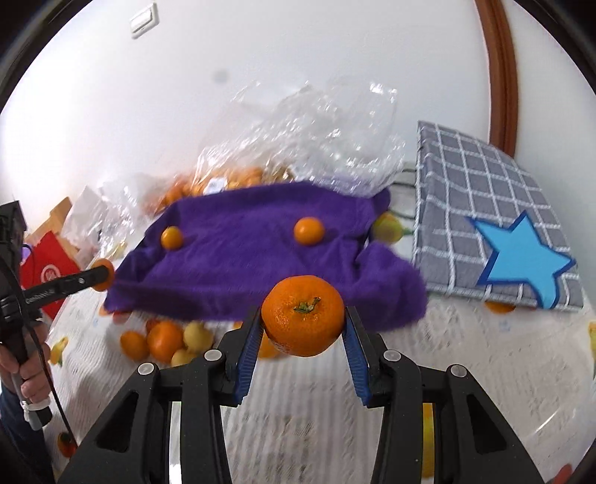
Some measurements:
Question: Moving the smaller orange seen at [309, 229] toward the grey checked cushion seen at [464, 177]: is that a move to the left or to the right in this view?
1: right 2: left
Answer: 1

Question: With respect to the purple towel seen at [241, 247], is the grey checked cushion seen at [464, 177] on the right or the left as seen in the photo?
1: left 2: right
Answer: 2

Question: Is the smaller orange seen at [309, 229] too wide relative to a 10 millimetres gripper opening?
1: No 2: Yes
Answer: 2

